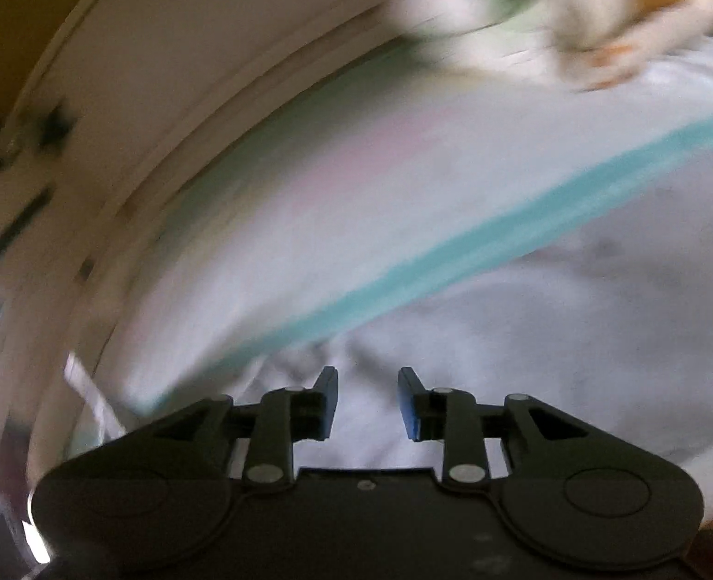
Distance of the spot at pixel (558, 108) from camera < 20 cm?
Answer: Nope.
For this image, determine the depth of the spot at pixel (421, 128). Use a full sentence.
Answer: The z-distance from the camera to the spot at pixel (421, 128) is 54.3 cm.
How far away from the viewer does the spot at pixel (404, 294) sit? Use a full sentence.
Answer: In this image, the depth of the spot at pixel (404, 294) is roughly 33.1 cm.
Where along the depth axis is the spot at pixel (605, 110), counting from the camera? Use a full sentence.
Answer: The spot at pixel (605, 110) sits 31.4 cm from the camera.
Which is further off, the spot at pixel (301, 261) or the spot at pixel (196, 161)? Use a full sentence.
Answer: Of the spot at pixel (301, 261) and the spot at pixel (196, 161), the camera is farther from the spot at pixel (196, 161).
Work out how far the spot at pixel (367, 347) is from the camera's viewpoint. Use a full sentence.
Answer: From the viewpoint of this photo, the spot at pixel (367, 347) is 31.6 cm away.
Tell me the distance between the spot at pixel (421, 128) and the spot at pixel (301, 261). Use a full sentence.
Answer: A straight line from the spot at pixel (421, 128) to the spot at pixel (301, 261) would be 31.0 cm long.
